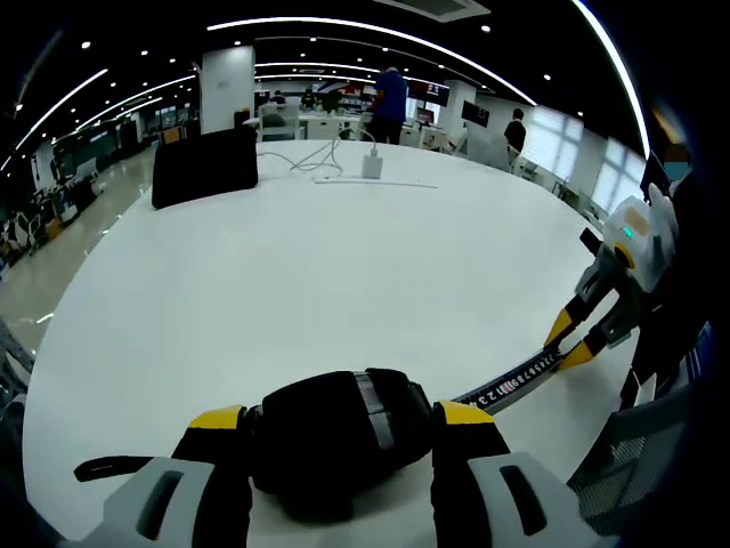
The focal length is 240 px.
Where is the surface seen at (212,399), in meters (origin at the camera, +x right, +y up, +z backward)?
(-0.099, -0.077, -0.139)

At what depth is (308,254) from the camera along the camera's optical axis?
27.3 centimetres

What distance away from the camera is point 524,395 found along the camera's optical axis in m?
0.161

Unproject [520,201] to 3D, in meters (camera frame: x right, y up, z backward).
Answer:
(0.579, 0.301, -0.661)

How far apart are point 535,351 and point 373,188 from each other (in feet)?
1.330

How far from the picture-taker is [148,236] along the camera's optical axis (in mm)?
274

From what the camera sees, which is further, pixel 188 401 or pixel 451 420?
pixel 188 401

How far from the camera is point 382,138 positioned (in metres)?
2.616

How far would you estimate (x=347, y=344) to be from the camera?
0.625 feet

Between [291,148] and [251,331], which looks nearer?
[251,331]

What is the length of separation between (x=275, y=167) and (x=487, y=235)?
0.505 metres

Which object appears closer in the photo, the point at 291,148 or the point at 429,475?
the point at 429,475

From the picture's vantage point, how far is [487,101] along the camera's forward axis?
421.0 cm

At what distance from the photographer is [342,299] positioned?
0.226 meters

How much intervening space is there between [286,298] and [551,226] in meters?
0.759

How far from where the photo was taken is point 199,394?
13.9cm

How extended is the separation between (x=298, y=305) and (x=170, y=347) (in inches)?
4.86

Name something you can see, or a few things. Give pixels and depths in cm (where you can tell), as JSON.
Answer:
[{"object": "black tape measure case", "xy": [340, 432]}, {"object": "blade", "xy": [513, 384], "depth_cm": 16.0}]
